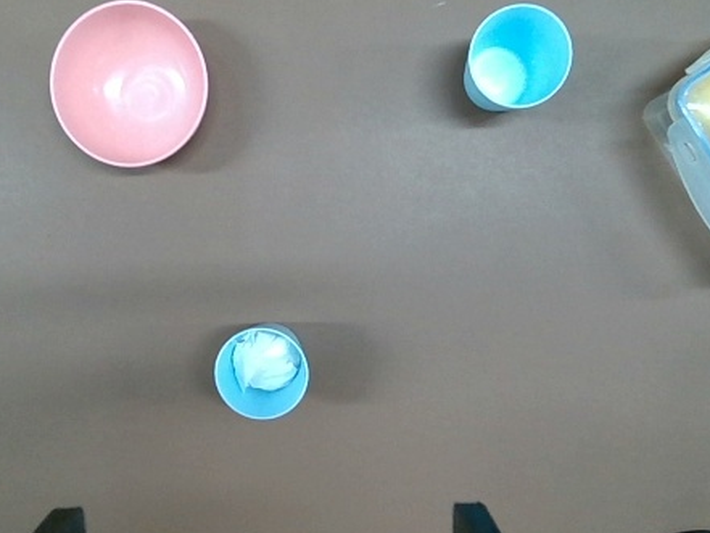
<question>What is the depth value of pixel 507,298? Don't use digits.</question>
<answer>Five hundred seventy-seven millimetres</answer>
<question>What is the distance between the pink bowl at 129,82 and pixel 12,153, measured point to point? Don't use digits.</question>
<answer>One hundred thirty-three millimetres</answer>
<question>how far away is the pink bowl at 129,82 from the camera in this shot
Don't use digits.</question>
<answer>Five hundred forty-eight millimetres</answer>
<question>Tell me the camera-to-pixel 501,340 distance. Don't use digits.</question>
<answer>Five hundred eighty millimetres</answer>
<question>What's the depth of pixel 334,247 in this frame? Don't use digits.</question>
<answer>Five hundred seventy-two millimetres</answer>
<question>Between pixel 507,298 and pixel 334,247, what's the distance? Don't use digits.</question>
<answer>One hundred sixty-five millimetres</answer>
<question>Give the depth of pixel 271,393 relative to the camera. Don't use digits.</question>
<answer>Five hundred fifty-three millimetres</answer>
